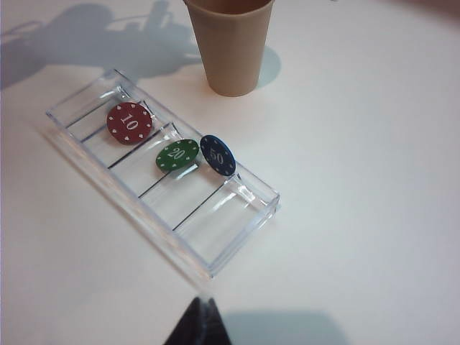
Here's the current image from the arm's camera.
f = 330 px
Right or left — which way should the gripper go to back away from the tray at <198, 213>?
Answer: Right
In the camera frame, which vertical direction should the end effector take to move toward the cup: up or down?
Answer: Up
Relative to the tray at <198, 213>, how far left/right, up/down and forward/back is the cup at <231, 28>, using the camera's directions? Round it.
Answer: 3 cm right, 15 cm up, 0 cm back
